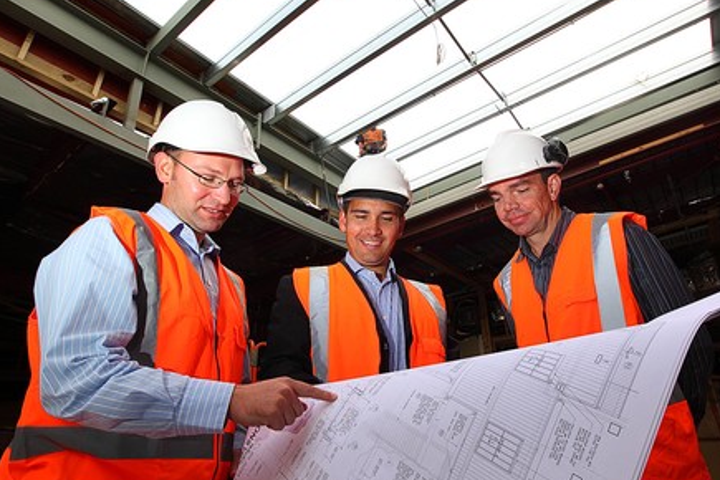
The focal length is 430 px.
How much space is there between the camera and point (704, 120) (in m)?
3.13

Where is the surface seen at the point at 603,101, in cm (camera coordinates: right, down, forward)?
(258, -145, 450)

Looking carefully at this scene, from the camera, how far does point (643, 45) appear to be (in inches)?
155

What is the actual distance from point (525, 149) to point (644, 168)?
2652 millimetres

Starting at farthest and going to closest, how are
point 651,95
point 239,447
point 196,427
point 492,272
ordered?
point 492,272, point 651,95, point 239,447, point 196,427

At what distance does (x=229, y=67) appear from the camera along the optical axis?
4.43 metres

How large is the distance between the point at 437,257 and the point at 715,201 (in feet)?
10.6

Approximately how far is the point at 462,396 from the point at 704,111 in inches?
138

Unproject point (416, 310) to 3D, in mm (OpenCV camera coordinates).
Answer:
(243, 302, 1805)

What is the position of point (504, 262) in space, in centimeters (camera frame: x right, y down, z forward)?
(190, 30, 557)

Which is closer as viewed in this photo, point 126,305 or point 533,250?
point 126,305

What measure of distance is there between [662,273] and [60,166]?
360cm

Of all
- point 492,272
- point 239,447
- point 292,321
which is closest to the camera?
point 239,447

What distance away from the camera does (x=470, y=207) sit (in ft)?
13.1

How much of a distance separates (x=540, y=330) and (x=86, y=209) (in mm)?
3641

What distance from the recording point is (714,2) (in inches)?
140

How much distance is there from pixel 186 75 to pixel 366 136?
118 inches

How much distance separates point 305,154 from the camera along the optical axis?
548cm

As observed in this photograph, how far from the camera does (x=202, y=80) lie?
186 inches

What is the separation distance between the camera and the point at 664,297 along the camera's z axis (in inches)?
50.1

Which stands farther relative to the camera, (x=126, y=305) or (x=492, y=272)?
(x=492, y=272)

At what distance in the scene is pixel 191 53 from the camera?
14.8 feet

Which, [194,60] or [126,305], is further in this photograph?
[194,60]
